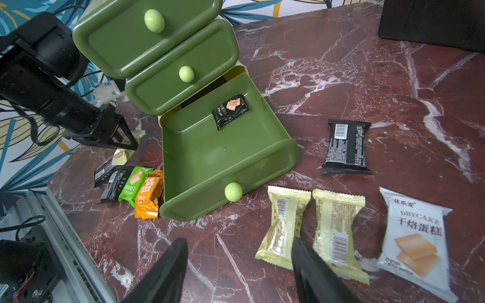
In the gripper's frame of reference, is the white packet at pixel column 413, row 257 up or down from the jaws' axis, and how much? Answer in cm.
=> down 6.3 centimetres
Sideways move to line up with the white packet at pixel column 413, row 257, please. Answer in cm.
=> right 15.8 centimetres
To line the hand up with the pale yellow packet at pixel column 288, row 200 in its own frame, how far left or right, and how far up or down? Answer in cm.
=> right 6.2 centimetres, down 6.1 centimetres
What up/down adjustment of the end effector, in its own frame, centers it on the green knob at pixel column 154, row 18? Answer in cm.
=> up 13.0 centimetres
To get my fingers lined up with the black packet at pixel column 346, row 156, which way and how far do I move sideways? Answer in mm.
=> right 140 millimetres
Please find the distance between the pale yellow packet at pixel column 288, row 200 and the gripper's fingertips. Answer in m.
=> 0.135 metres
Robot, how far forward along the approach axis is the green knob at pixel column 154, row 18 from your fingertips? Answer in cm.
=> 19.7 centimetres
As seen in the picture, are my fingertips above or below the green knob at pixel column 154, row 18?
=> below
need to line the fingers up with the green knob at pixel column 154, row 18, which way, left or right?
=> left
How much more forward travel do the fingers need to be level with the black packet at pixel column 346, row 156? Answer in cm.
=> 13.5 centimetres
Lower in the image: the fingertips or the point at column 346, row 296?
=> the point at column 346, row 296
